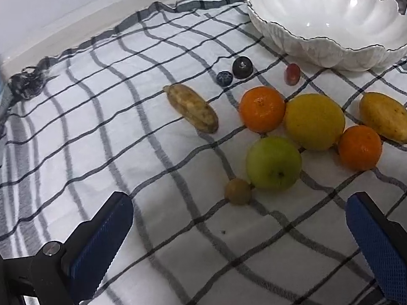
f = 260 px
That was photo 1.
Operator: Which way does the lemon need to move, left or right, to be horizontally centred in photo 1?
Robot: left
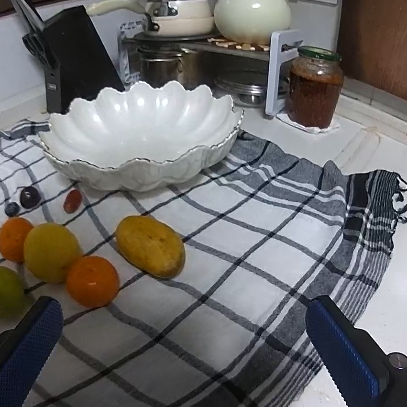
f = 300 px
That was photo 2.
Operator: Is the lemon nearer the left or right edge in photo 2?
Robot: left
